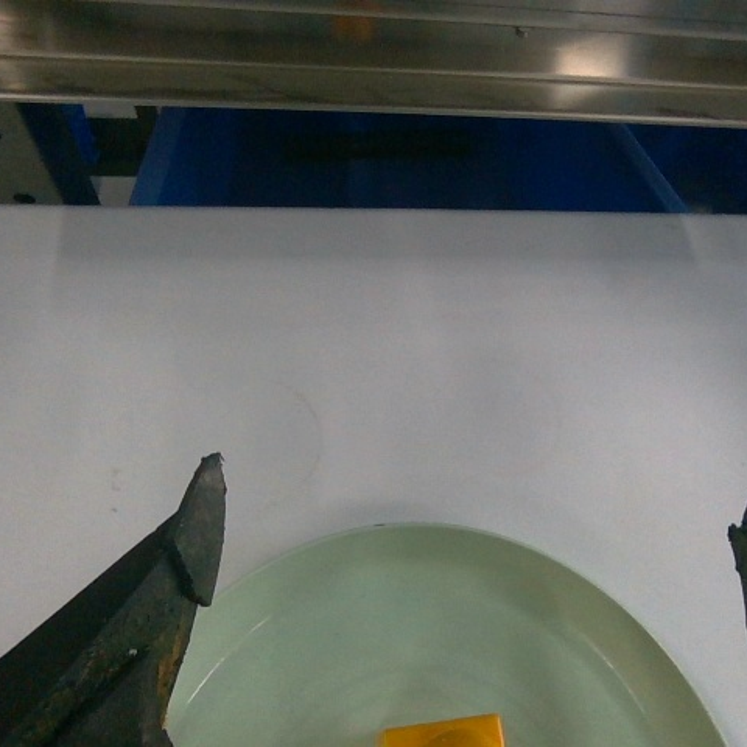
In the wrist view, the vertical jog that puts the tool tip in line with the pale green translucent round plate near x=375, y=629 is 98 mm down.
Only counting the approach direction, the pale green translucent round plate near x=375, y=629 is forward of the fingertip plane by 57 mm.
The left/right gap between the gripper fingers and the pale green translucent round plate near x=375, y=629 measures 22 mm to the left.
